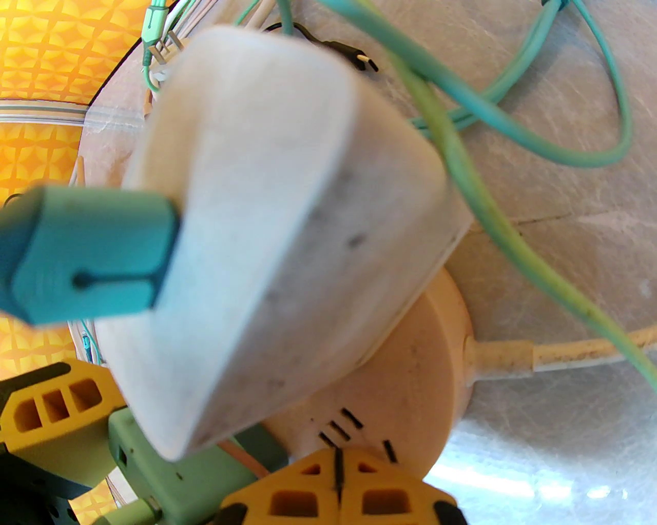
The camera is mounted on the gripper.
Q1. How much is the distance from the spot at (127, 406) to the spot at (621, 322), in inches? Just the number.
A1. 5.7

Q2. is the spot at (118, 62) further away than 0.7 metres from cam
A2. Nope

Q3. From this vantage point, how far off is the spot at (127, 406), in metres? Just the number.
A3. 0.082

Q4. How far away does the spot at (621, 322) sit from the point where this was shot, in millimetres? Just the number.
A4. 69

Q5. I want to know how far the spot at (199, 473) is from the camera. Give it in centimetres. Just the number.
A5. 7.4

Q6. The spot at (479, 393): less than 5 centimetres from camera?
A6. Nope

